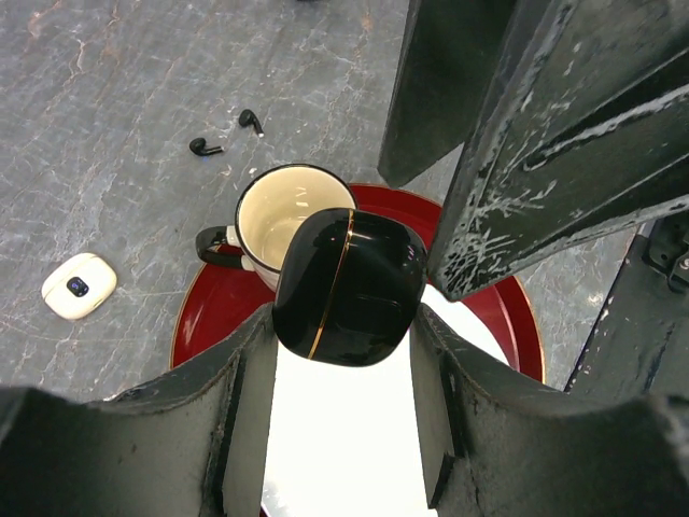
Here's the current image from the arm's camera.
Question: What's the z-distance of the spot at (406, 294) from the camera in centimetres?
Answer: About 12.7 centimeters from the camera.

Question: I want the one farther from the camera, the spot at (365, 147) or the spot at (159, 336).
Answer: The spot at (365, 147) is the more distant one.

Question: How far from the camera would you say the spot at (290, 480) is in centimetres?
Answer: About 29.4 centimeters from the camera.

